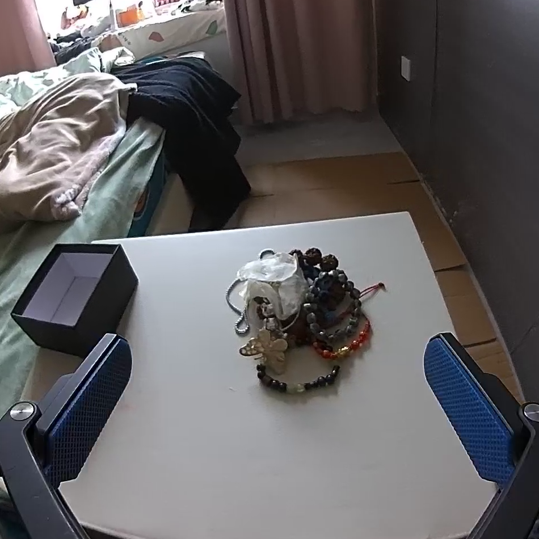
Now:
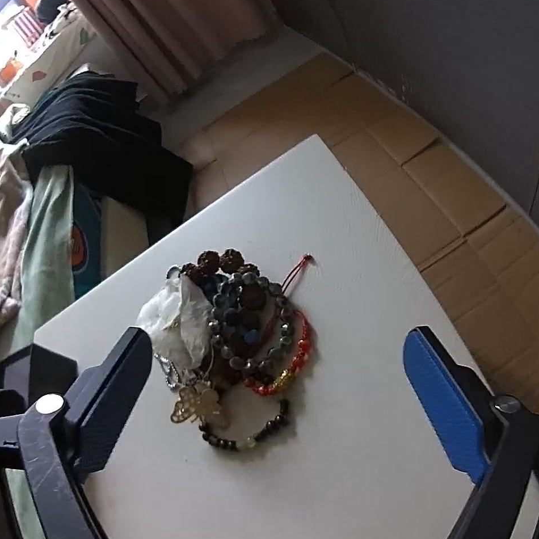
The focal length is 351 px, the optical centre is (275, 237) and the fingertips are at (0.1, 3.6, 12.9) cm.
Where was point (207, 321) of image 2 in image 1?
[304, 292]
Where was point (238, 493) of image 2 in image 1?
[274, 425]
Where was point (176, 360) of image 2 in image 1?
[270, 308]
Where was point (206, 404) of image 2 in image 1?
[275, 350]
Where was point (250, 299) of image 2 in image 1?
[337, 292]
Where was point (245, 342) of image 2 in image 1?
[324, 317]
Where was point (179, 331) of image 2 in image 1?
[278, 290]
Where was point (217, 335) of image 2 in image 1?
[309, 303]
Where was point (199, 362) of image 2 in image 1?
[287, 316]
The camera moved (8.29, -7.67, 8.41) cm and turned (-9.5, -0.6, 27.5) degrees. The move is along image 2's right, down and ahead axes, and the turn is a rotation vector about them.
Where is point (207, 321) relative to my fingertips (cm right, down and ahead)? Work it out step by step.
Match in image 1: (304, 292)
Lens distortion: small
Without the rotation = (304, 292) rotated by (9.5, 0.6, -27.5) degrees = (316, 215)
Disparity in x = 316 - 207 = 109 px
Pixels from centre = 316 - 275 = 41 px
Depth = (focal length · move right - pixels from centre · move ahead) / disparity = (351 · 8.29 - 41 · 8.41) / 109 = (2909.79 - 344.81) / 109 = 2564.98 / 109 = 23.5 cm
Right of the camera ≈ -4.7 cm
Down from the camera ≈ 5.8 cm
Offset = (right, down, depth) - fingertips = (-4.7, 5.8, 23.5) - (0.1, 3.6, 12.9) = (-4.8, 2.2, 10.6) cm
Between the fingers? no
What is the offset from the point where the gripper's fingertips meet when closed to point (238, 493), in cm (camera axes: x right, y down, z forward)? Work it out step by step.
Match in image 1: (274, 425)
Lens distortion: too large to triangulate
Estimated depth ≈ 18.5 cm
Right of the camera ≈ -2.4 cm
Down from the camera ≈ 16.9 cm
Offset = (right, down, depth) - fingertips = (-2.4, 16.9, 18.5) - (0.1, 3.6, 12.9) = (-2.5, 13.3, 5.6) cm
Between the fingers? no
